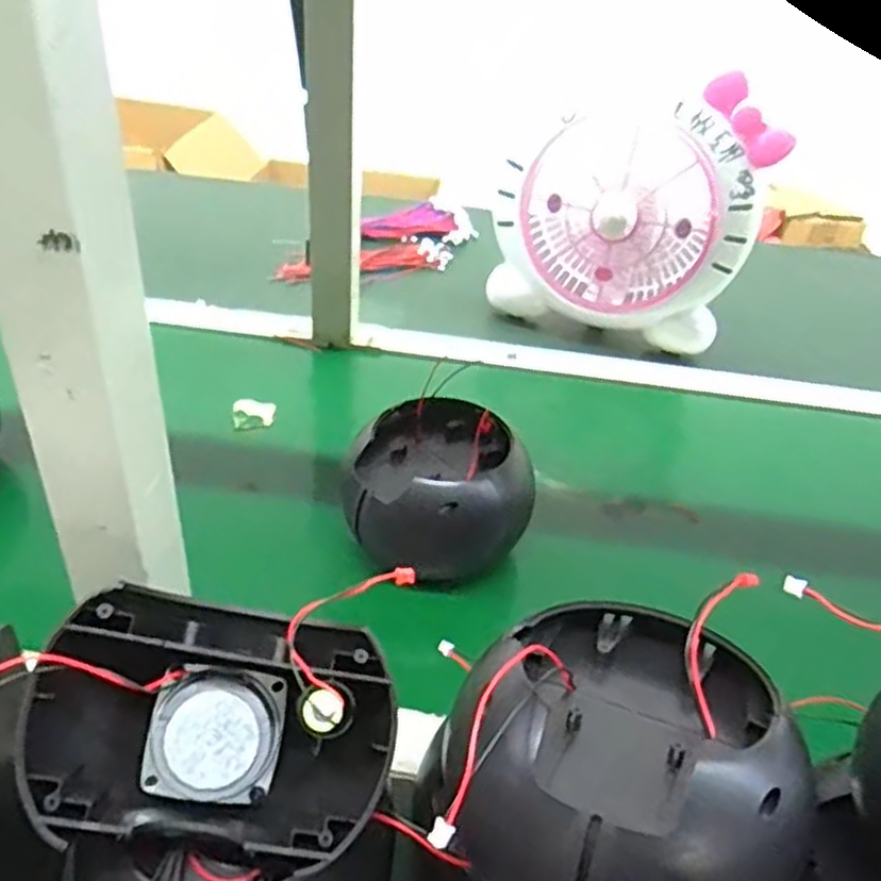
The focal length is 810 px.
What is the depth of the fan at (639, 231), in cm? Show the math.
Opposite edges: (490, 208), (763, 208)
Real span ≈ 28.1 cm
Span in pixels = 763 − 490 = 273 px
Depth = focal length × real span / span in pixels = 810 × 28.1 / 273 = 83.4 cm
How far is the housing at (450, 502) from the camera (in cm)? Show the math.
Opposite edges: (342, 490), (536, 490)
Real span ≈ 13.6 cm
Span in pixels = 536 − 342 = 194 px
Depth = focal length × real span / span in pixels = 810 × 13.6 / 194 = 56.8 cm
